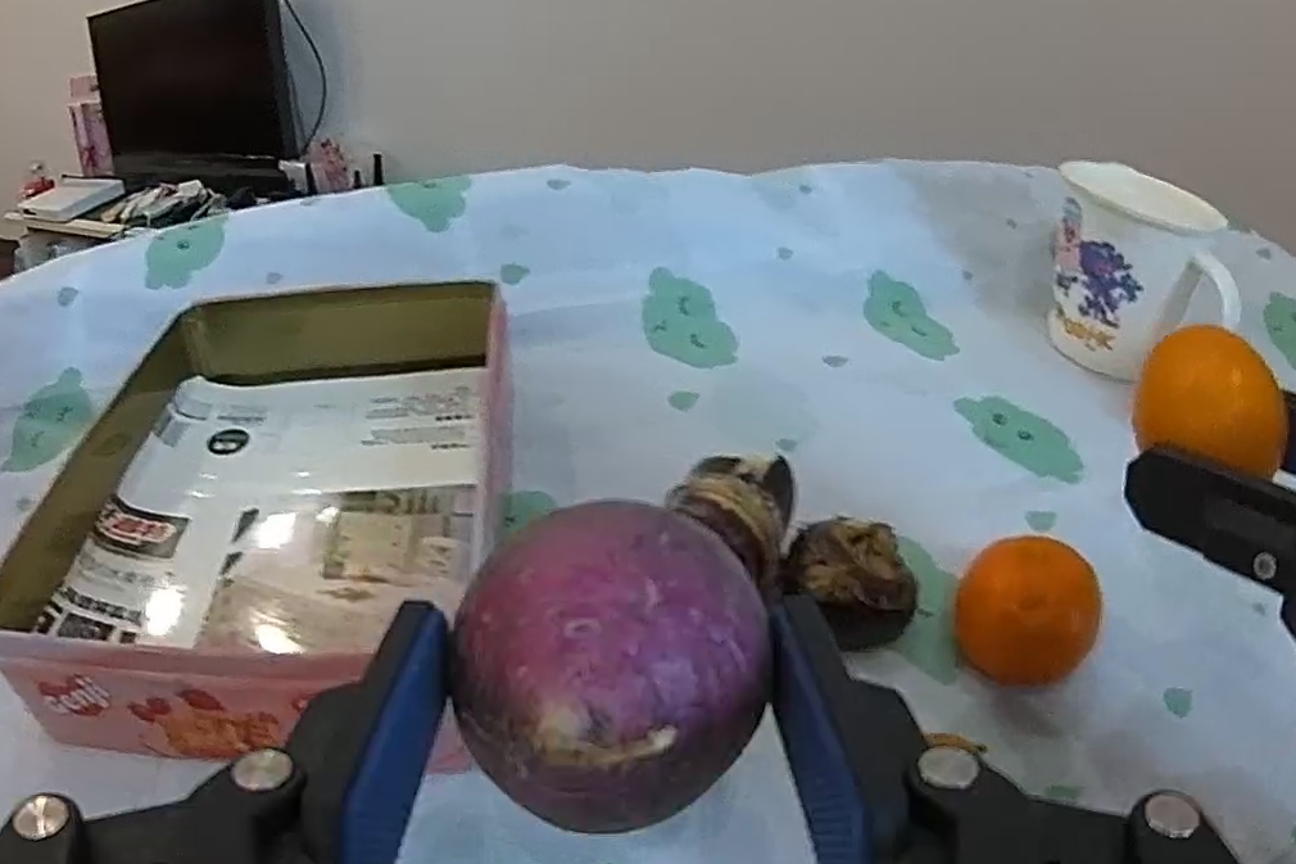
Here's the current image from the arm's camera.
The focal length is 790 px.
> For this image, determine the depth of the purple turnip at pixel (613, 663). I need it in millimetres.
It's roughly 95 millimetres from the lens.
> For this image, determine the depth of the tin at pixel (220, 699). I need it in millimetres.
It's roughly 169 millimetres from the lens.
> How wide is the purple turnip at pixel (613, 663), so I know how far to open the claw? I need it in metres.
I'd put it at 0.046 metres.
